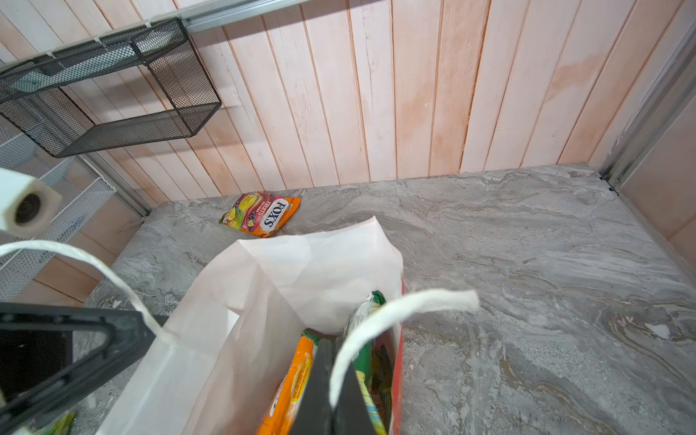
### The surface at (310, 244) from the surface at (112, 164), distance?
Looks like 76.0 centimeters.

### In this image, which is closer: the surface at (386, 54) or the orange glossy packet at (294, 380)?
Going with the orange glossy packet at (294, 380).

### I want to know how far the surface at (112, 164) is from the camera.
Estimated at 67.4 centimeters.

